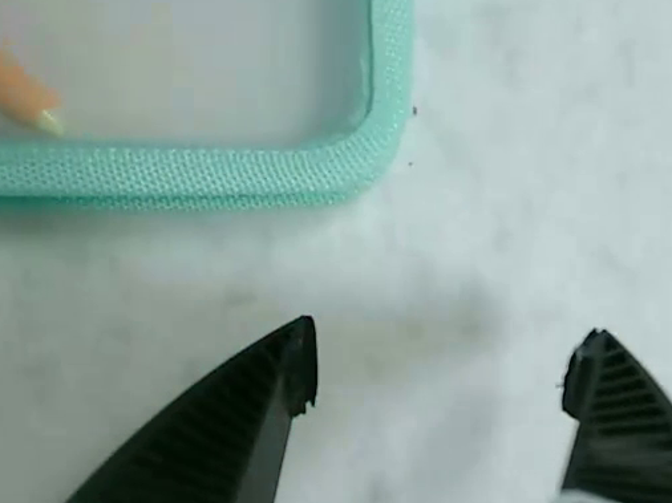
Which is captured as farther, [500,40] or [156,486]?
[500,40]

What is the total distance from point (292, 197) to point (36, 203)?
0.067m

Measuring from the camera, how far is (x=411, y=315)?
0.523 ft

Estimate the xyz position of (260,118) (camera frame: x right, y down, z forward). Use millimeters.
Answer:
(-20, -35, 160)

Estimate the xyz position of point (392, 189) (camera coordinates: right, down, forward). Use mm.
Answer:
(16, -17, 164)

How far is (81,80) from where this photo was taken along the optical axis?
0.165 m

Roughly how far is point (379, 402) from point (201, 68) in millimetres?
102

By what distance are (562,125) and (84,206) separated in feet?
0.426

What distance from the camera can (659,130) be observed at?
16.2cm

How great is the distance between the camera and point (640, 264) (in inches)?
6.42

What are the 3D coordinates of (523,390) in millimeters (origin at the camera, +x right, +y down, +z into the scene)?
(50, 37, 158)

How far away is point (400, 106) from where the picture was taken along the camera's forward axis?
16.1 centimetres

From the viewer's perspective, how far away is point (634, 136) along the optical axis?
162mm

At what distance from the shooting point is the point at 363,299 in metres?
0.160

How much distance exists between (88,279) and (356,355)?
7.3cm

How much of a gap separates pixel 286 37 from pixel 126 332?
0.295ft

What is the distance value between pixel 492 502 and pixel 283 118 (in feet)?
0.376

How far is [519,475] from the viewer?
6.13 inches

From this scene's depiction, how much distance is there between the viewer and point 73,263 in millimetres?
159

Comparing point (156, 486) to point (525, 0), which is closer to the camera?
point (156, 486)

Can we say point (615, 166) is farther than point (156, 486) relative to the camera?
Yes
